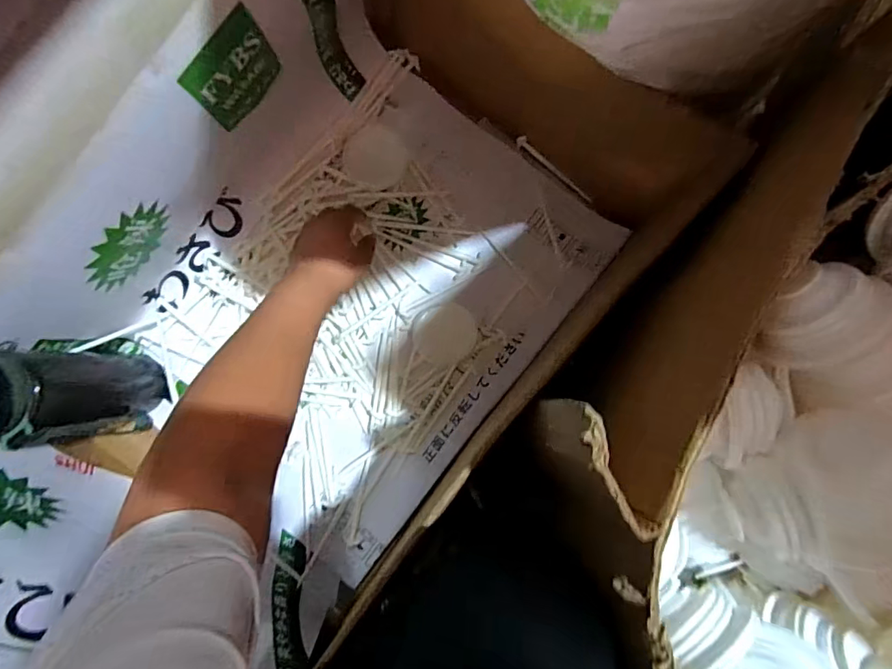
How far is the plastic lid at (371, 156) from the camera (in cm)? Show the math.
Edge pixels: (341, 158), (410, 158)
Actual span ≈ 9.0 cm
Apparent span = 410 − 341 = 69 px
Focal length ≈ 500 px
Depth = focal length × actual span ÷ apparent span = 500 × 9.0 ÷ 69 = 65.2 cm
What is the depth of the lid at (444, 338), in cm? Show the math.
Edge pixels: (411, 334), (478, 334)
Actual span ≈ 8.7 cm
Apparent span = 478 − 411 = 67 px
Depth = focal length × actual span ÷ apparent span = 500 × 8.7 ÷ 67 = 64.9 cm
